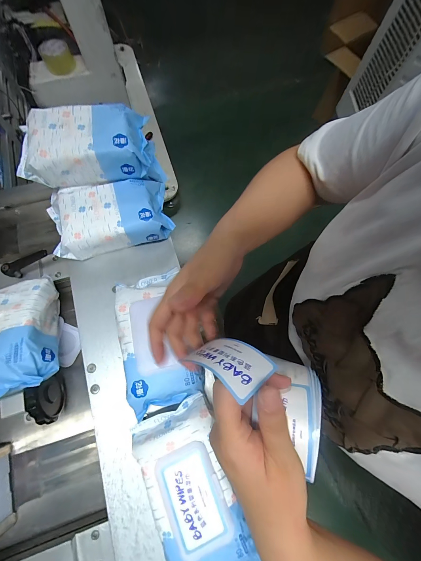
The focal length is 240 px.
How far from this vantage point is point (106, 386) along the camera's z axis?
356 millimetres

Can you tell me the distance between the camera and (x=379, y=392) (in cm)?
19.2

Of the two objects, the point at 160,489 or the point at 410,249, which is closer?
the point at 410,249

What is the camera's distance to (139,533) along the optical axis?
30.0 centimetres

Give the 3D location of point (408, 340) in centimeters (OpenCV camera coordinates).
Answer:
(14.9, 4.5, 18.2)

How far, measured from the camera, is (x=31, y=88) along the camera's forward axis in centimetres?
72.4

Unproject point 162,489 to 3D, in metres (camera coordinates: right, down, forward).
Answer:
(-0.053, 0.227, 0.264)

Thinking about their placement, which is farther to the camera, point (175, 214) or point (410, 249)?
point (175, 214)

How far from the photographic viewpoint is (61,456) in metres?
0.362

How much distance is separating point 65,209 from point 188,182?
1.360 meters

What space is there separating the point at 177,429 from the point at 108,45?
37.43 inches

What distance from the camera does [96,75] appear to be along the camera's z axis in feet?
2.376

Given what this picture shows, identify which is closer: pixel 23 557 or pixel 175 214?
pixel 23 557

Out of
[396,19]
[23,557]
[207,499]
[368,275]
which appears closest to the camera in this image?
[368,275]

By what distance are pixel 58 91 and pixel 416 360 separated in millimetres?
1045

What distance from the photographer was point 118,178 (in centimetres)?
38.2

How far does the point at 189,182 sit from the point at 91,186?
1.334 metres

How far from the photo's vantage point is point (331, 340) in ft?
0.728

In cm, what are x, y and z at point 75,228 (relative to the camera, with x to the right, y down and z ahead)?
(-20.2, -7.8, 36.1)

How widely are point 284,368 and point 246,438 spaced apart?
0.278 feet

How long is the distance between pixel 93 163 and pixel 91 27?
59.8cm

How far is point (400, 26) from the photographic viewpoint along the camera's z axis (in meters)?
1.009

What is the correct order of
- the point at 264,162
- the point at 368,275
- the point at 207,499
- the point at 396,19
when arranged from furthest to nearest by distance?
the point at 264,162 → the point at 396,19 → the point at 207,499 → the point at 368,275
